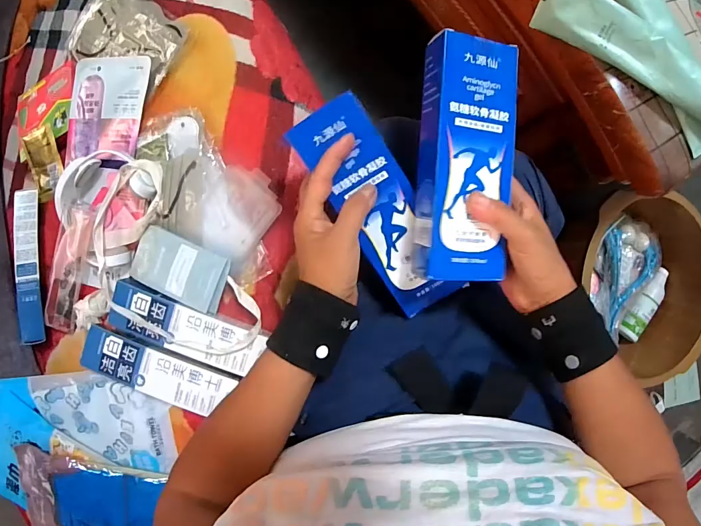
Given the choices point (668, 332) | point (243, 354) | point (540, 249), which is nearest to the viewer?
point (540, 249)

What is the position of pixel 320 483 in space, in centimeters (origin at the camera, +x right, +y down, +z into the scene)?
(-1.8, 11.1, 18.8)

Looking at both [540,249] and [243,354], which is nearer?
[540,249]

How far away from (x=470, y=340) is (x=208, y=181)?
0.303m

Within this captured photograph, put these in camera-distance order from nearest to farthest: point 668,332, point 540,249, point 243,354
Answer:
point 540,249
point 243,354
point 668,332

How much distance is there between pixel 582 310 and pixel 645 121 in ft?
0.807

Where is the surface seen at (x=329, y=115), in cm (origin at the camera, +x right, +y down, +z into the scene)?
(-1.8, -11.5, 30.6)

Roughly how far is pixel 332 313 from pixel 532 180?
25.4 cm

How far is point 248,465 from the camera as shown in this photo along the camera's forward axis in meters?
0.275

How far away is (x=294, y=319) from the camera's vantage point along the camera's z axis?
0.301 metres

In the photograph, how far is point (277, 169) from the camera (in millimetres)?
425

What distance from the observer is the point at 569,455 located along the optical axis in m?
0.187

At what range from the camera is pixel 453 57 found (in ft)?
0.861

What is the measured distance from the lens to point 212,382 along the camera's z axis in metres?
0.398

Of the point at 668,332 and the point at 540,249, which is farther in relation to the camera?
the point at 668,332

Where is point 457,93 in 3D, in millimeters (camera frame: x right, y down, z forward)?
(72, -122, 267)

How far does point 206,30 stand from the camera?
0.410m

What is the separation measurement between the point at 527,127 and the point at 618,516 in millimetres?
532

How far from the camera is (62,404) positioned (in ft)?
1.232

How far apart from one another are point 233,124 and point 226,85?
46 mm

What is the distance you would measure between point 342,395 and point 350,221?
0.480 ft

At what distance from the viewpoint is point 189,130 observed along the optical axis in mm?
402
